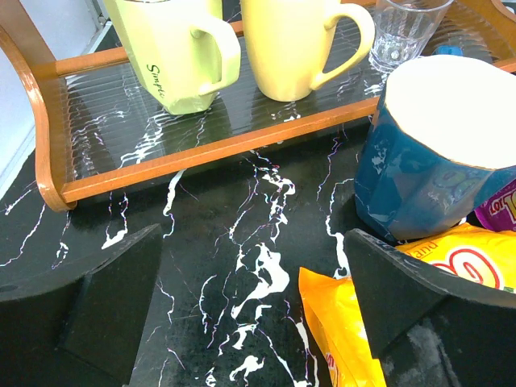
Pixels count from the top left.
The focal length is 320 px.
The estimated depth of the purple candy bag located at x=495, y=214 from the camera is 23 centimetres.
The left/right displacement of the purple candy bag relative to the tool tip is 17 centimetres to the right.
